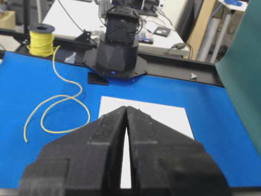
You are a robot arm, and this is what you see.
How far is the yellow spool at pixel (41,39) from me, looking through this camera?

Around 78.0 centimetres.

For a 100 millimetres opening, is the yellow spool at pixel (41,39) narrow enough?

yes

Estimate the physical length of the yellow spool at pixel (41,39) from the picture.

10.2 centimetres.

